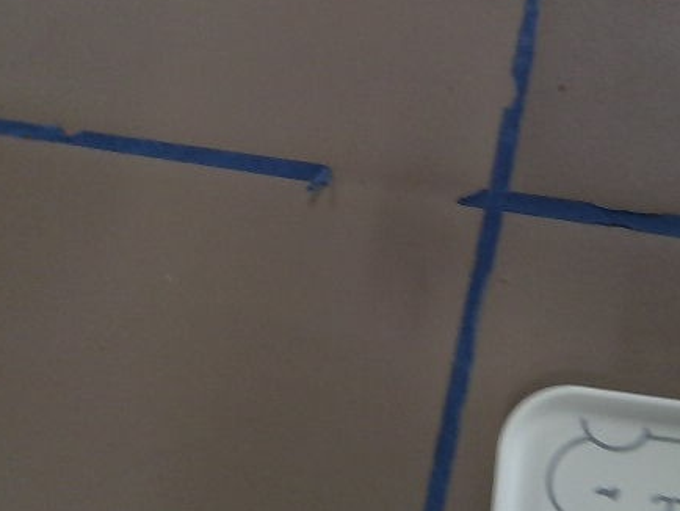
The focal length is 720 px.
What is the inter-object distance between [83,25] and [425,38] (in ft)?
0.724

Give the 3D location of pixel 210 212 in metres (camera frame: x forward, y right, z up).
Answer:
(0.410, -0.072, 0.024)

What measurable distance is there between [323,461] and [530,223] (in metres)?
0.157

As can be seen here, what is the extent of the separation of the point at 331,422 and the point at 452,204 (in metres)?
0.125

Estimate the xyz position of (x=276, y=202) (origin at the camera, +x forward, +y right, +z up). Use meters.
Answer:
(0.395, -0.034, 0.028)

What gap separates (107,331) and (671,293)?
11.94 inches

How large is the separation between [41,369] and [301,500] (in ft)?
0.602

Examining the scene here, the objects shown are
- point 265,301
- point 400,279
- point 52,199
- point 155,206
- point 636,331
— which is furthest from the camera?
point 52,199

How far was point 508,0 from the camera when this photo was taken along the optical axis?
0.363m

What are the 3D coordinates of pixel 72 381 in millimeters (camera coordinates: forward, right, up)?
(429, -155, -74)

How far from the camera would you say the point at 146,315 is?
0.416m

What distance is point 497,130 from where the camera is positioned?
355mm

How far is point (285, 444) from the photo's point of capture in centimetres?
37.2

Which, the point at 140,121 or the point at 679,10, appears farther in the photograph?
the point at 140,121

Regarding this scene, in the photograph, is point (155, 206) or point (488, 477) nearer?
point (488, 477)

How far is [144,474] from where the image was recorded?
15.80 inches

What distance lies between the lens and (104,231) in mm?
436

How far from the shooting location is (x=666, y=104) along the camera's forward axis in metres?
0.327

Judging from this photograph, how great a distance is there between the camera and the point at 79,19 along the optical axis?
46.7 cm

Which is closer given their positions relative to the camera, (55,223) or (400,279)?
(400,279)

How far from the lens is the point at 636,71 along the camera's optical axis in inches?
13.14

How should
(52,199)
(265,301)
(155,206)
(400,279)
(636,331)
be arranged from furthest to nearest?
(52,199) → (155,206) → (265,301) → (400,279) → (636,331)

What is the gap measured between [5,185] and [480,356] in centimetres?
31.8
